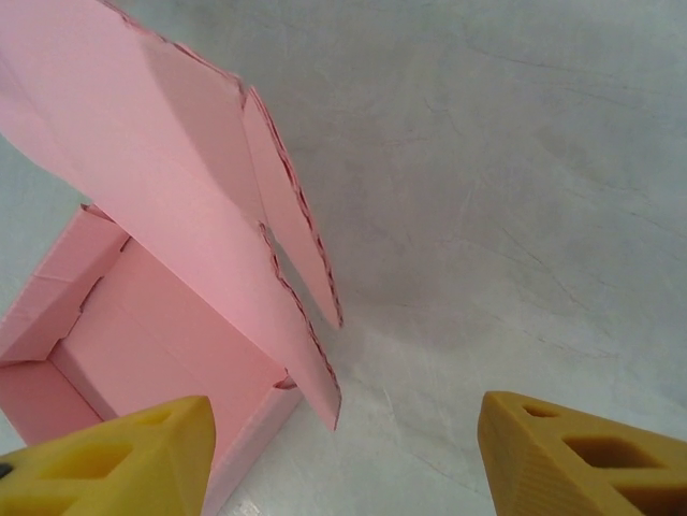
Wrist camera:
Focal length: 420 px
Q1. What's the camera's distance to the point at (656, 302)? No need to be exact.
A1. Roughly 0.18 m

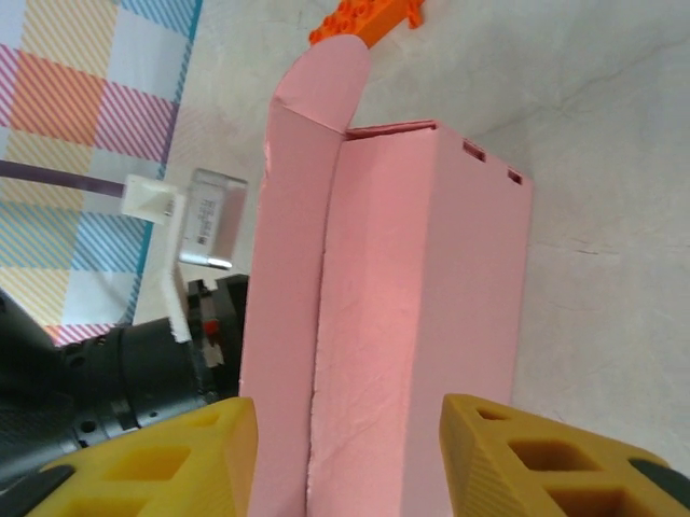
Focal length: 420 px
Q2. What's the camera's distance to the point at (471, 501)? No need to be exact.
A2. Roughly 0.07 m

